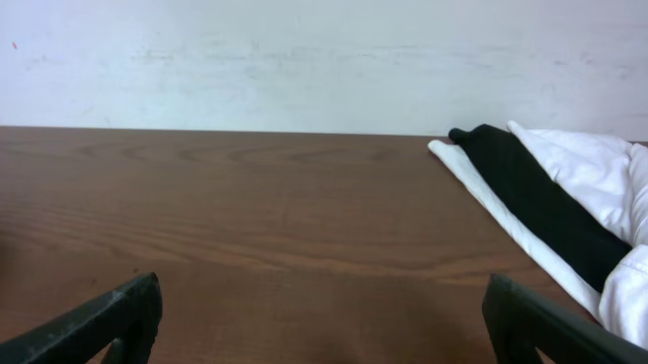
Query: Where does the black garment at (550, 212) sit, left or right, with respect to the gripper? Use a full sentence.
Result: Measured against the claw, the black garment at (550, 212) lies right.
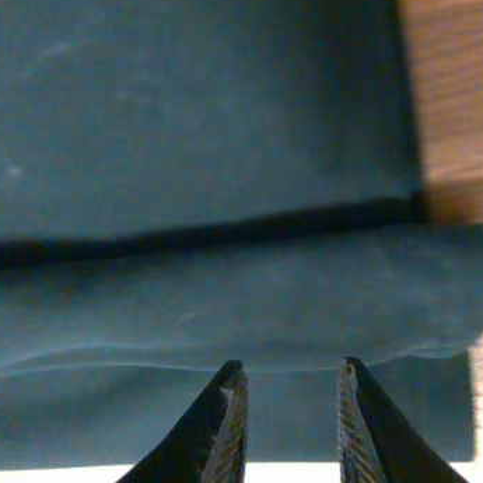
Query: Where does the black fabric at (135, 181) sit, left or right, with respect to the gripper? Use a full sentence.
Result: Measured against the claw, the black fabric at (135, 181) lies left.
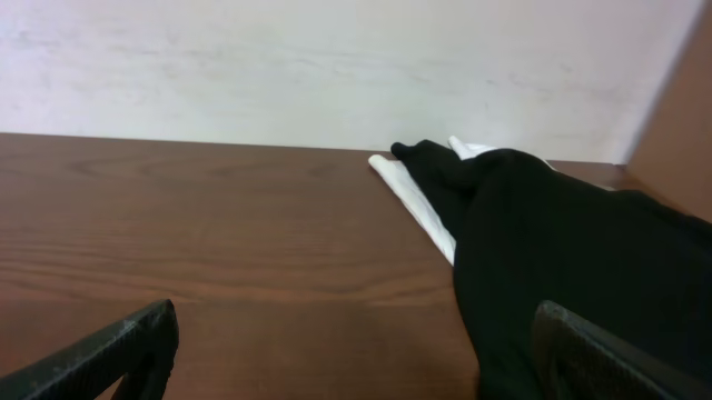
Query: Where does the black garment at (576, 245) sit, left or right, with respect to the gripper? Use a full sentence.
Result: Measured against the claw, the black garment at (576, 245) lies right.
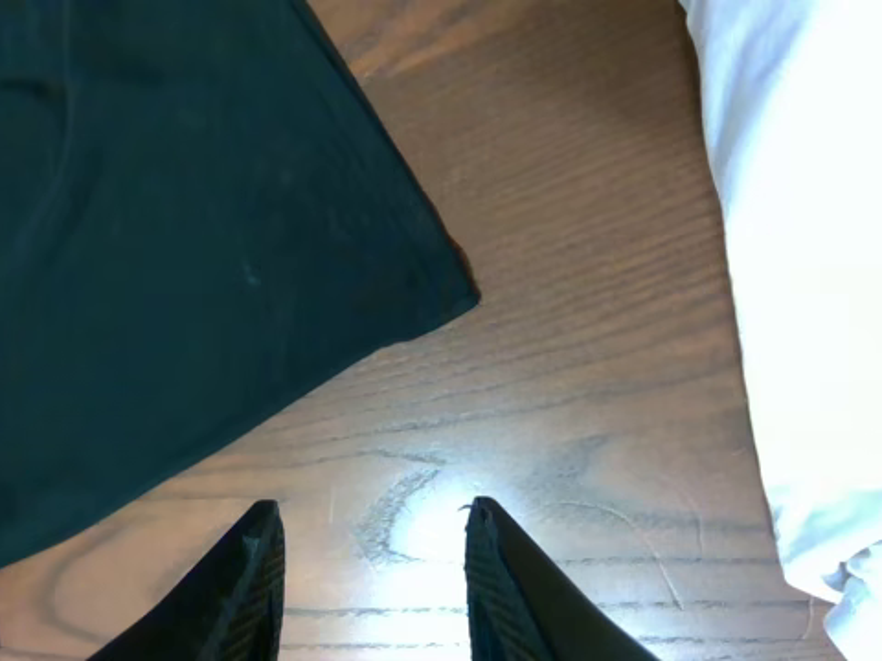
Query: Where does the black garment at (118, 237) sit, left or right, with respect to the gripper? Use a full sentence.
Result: Measured against the claw, the black garment at (118, 237) lies left.
